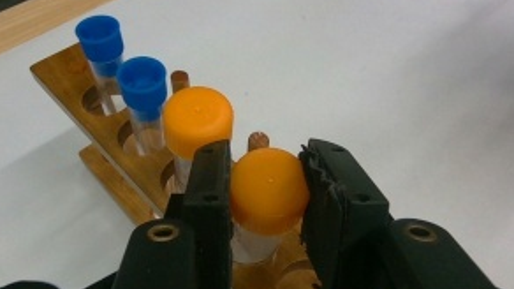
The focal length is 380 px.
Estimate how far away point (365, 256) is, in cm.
7.4
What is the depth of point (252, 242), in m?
0.096
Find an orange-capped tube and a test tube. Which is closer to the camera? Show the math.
Orange-capped tube: at (198, 111), depth ~ 9.8 cm
Test tube: at (99, 29), depth ~ 14.4 cm
Depths: 9.8 < 14.4
Closer to the camera: orange-capped tube
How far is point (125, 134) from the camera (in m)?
0.163
